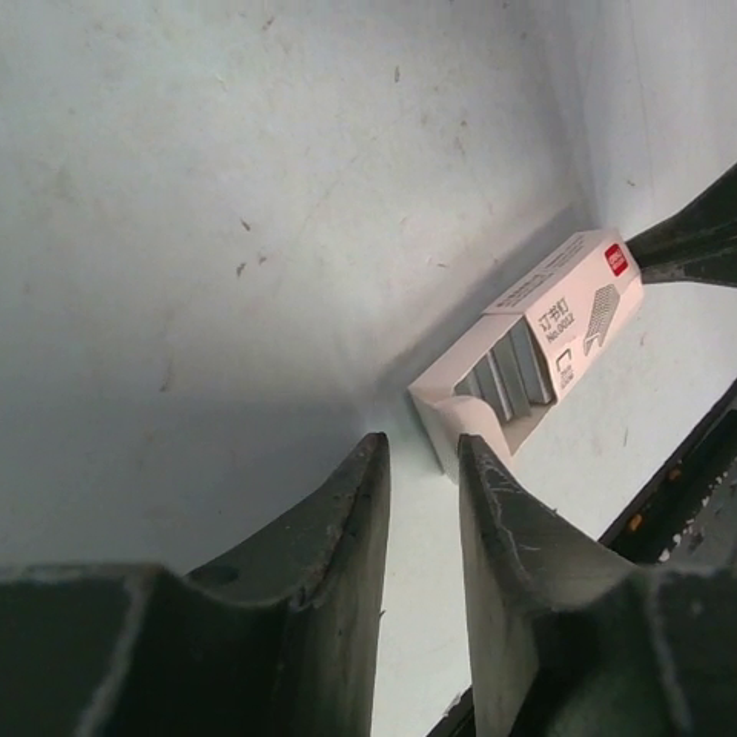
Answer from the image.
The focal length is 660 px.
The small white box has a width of 3 cm.
